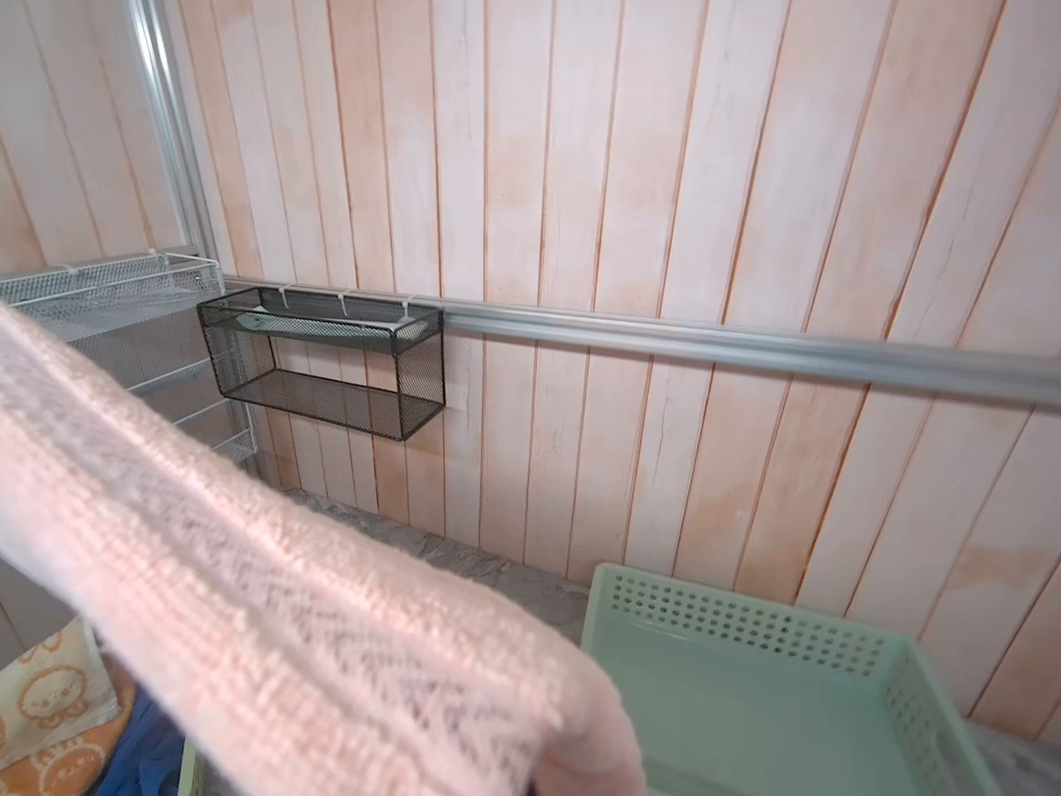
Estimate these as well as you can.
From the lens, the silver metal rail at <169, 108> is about 70.1 cm away.
